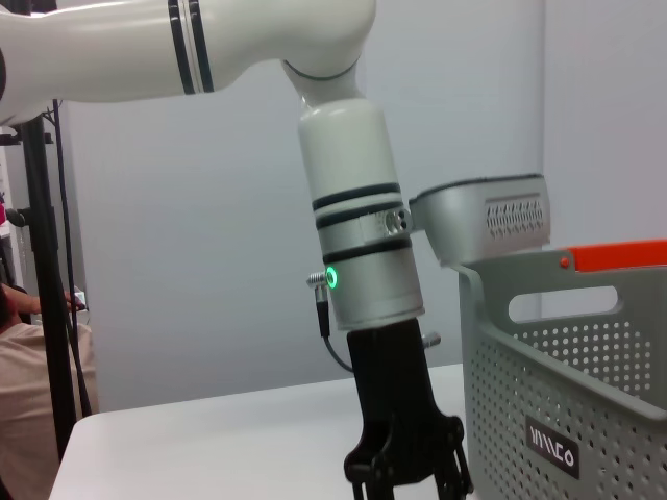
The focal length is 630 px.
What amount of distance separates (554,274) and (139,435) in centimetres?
47.8

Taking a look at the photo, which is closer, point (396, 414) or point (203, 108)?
point (396, 414)

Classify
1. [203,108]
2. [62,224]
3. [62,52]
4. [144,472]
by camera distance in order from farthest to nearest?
[62,224] > [203,108] > [144,472] > [62,52]

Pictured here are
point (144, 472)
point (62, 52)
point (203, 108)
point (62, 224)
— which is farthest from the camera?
point (62, 224)

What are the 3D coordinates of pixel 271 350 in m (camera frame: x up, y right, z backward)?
(-0.148, -0.103, -0.948)

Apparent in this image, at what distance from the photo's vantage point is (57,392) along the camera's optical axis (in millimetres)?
1168

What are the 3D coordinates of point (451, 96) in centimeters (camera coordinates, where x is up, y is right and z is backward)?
(22.2, 16.0, -90.5)

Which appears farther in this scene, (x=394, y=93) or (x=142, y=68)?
(x=394, y=93)

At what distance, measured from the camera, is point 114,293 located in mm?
924

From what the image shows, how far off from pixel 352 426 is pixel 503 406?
27.9 centimetres

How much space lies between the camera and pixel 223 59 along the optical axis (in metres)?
0.382

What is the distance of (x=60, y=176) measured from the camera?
1158mm

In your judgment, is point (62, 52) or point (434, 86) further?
point (434, 86)

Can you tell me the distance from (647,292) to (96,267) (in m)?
0.716

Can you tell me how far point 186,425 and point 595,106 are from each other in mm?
623

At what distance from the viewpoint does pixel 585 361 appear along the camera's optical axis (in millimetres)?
594

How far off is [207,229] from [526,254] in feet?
1.643

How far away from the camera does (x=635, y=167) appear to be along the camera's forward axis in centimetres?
72.0

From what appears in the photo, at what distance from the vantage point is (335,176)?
400mm

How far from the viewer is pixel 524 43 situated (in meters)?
0.895

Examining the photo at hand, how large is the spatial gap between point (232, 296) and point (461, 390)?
1.166 ft

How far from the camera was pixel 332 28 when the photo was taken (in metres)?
0.381

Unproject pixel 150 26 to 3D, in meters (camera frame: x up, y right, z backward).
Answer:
(0.130, -0.109, -0.367)
